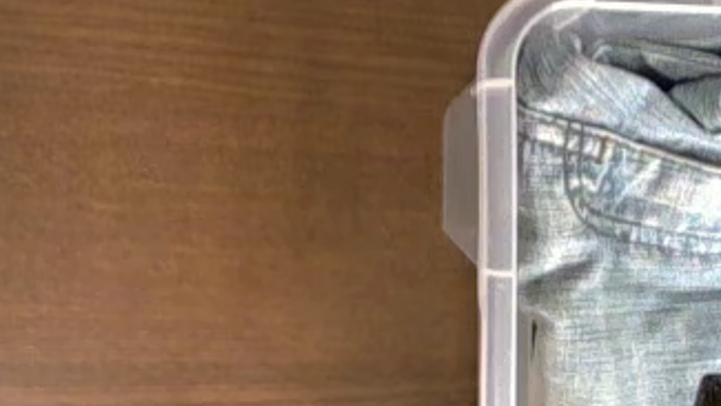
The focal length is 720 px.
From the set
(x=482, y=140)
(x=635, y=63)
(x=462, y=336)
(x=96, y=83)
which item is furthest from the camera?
(x=462, y=336)

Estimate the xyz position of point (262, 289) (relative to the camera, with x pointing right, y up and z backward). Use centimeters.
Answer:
(-4.7, -4.1, -34.6)

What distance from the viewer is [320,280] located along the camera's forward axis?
13.75 inches

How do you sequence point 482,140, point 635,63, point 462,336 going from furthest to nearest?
point 462,336
point 635,63
point 482,140

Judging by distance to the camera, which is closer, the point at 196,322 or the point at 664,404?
the point at 664,404

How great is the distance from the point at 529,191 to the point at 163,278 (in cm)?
18.9

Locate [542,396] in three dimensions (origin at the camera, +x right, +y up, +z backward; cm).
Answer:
(5.7, -6.1, -23.2)

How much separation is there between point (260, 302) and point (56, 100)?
0.444 ft

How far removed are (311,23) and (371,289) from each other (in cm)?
13.2

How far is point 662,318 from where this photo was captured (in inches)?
10.16

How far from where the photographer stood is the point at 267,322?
0.347m

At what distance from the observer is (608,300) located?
24.3cm

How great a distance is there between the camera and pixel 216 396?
346 millimetres

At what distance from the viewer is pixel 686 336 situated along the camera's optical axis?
0.850ft

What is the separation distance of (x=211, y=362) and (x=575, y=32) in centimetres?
22.4

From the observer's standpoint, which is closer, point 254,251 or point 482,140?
point 482,140

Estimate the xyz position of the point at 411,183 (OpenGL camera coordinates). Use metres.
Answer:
(0.025, 0.010, -0.353)

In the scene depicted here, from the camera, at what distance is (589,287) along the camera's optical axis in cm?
23.6

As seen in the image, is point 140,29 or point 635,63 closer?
point 635,63

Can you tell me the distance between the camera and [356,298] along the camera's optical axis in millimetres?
352

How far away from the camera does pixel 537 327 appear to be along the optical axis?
0.757 ft

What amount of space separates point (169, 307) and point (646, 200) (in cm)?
21.6

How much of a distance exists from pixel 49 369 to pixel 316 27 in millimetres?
204
